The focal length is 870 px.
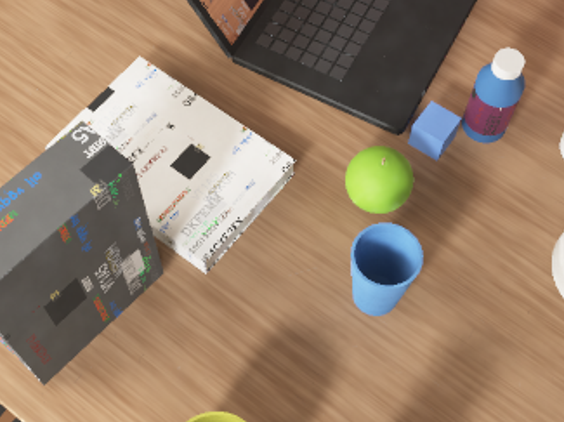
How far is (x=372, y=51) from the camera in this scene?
1.00 m

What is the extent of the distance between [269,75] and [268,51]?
32mm

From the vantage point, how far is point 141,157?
36.14 inches

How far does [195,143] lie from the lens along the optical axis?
92.7cm

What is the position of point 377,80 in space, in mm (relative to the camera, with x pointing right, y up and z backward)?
(108, 147, -986)

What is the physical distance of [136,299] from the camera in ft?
2.86

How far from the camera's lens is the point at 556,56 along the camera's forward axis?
40.14 inches

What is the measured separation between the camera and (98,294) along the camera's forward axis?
31.25 inches

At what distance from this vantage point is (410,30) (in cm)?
101.9

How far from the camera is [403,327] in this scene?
86.2cm

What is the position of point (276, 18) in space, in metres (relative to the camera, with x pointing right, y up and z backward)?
(-0.006, 0.226, -1.024)

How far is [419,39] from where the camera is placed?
101.4 cm

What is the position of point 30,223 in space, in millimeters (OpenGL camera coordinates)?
(-194, -9, -665)
